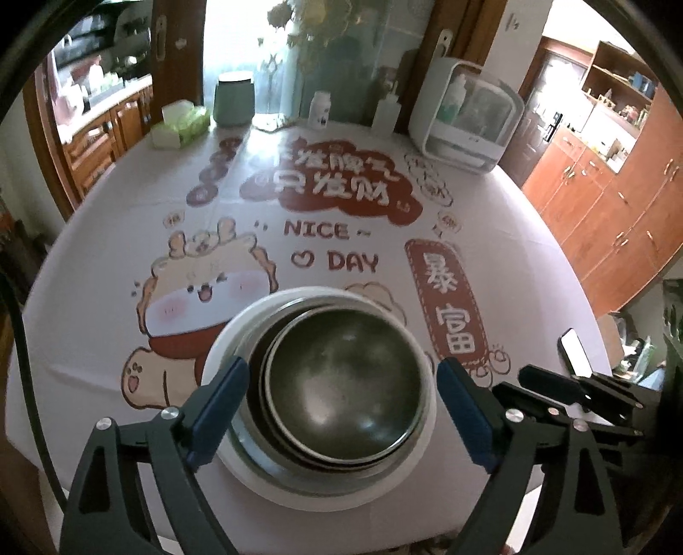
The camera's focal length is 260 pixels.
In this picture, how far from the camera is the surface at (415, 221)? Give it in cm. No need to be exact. 43
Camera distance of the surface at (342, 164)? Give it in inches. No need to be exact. 19
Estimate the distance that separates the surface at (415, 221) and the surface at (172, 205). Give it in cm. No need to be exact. 41
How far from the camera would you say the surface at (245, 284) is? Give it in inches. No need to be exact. 12
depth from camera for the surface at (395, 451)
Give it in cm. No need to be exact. 16
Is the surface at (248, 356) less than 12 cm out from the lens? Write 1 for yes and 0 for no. 0
